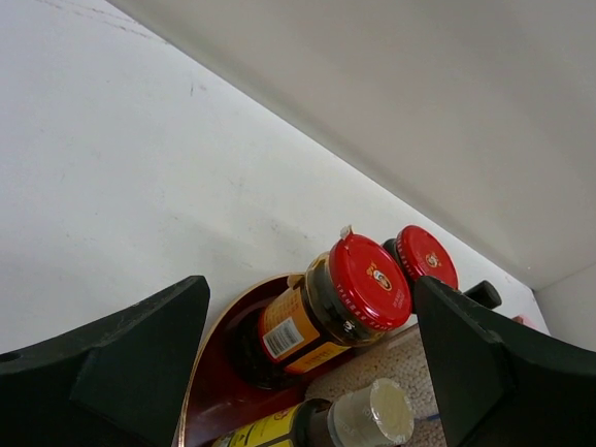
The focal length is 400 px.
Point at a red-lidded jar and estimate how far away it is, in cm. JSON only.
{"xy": [352, 296], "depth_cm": 23.0}
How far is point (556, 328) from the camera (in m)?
0.881
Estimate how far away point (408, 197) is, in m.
0.731
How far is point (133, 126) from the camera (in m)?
0.378
